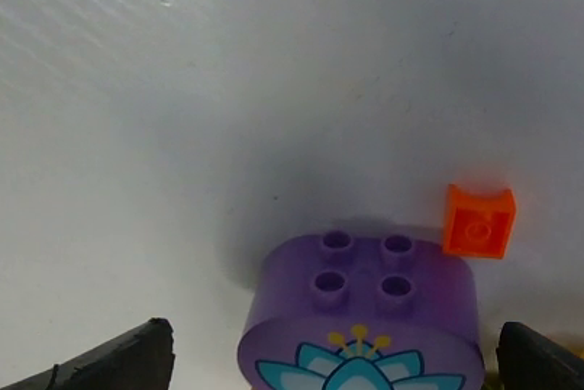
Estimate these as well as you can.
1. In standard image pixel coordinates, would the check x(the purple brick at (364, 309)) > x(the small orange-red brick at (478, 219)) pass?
No.
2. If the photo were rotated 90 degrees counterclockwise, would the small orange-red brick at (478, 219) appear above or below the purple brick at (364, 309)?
Above.
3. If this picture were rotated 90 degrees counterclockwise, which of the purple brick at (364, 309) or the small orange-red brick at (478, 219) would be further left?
The small orange-red brick.
